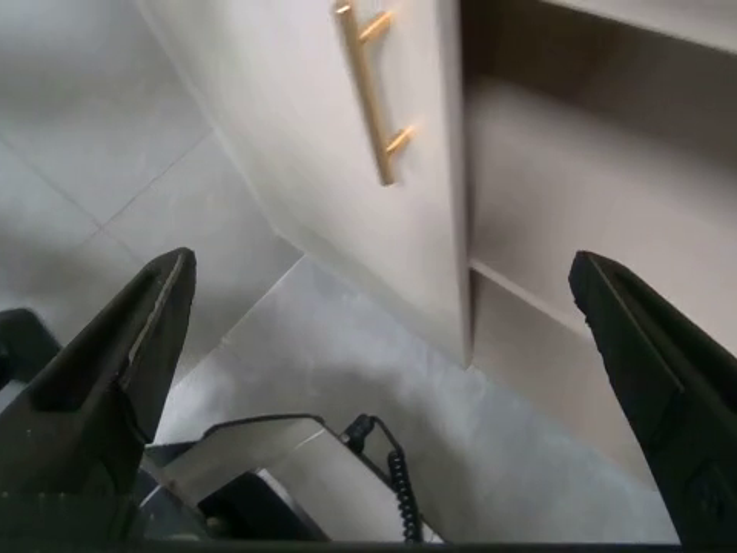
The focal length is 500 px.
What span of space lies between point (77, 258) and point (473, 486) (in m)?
0.71

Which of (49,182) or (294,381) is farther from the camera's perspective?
(294,381)

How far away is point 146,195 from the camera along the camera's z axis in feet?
2.51

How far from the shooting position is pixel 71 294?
75.9 cm

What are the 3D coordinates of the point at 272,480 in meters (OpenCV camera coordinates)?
(-0.130, 0.274, 0.670)

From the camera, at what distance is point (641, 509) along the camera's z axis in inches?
29.77

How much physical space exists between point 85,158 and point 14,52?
15.2 cm

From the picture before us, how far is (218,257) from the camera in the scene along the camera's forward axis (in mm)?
913

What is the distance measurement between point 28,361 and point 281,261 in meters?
0.54

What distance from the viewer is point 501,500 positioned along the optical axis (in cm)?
79.2

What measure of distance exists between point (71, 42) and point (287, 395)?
2.128 feet

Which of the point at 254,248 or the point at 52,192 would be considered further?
the point at 254,248

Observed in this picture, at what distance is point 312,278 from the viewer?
102.7cm

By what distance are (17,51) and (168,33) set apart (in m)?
0.17

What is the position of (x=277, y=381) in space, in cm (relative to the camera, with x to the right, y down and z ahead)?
(-17.5, 20.0, 95.1)

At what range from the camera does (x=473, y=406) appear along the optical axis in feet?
2.83

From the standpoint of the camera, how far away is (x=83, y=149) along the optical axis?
0.67 metres

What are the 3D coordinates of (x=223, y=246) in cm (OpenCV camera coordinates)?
(-26.7, -5.5, 91.1)

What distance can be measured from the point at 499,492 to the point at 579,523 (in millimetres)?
119

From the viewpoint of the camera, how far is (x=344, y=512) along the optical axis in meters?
0.66

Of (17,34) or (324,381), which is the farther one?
(324,381)
